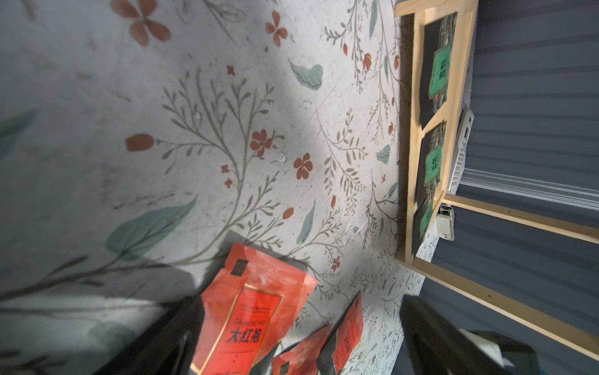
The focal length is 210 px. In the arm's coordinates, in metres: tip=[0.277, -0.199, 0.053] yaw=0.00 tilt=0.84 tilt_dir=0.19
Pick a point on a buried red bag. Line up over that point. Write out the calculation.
Buried red bag: pixel (254, 298)
Where the gripper would land: (254, 269)
Offset right in the picture ~ -0.002 m
Offset up in the picture ~ -0.017 m
Picture right, in the arm's axes = (cos(yaw), sin(yaw)) = (cos(0.00), sin(0.00)) = (1.000, 0.000)
Picture up, in the arm's axes = (-sin(yaw), cos(yaw)) = (0.000, 1.000)
Move = offset right * picture right + offset up * picture up = -0.002 * (1.000, 0.000) + (-0.017) * (0.000, 1.000) = (-0.002, -0.017) m
Target = tip + move = (0.277, -0.199) + (-0.002, -0.017) = (0.275, -0.216) m
Distance to move = sqrt((-0.002)**2 + (-0.017)**2) = 0.017 m
Lined up before moving (within 0.02 m)? 0.017 < 0.02, so yes
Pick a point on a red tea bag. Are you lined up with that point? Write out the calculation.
Red tea bag: pixel (296, 362)
Where the gripper would land: (254, 269)
Offset right in the picture ~ 0.034 m
Offset up in the picture ~ -0.109 m
Picture right, in the arm's axes = (cos(yaw), sin(yaw)) = (cos(0.00), sin(0.00)) = (1.000, 0.000)
Picture up, in the arm's axes = (-sin(yaw), cos(yaw)) = (0.000, 1.000)
Move = offset right * picture right + offset up * picture up = 0.034 * (1.000, 0.000) + (-0.109) * (0.000, 1.000) = (0.034, -0.109) m
Target = tip + move = (0.277, -0.199) + (0.034, -0.109) = (0.311, -0.308) m
Distance to move = sqrt(0.034**2 + (-0.109)**2) = 0.114 m
Lined up (within 0.02 m)? 0.114 >= 0.02, so no
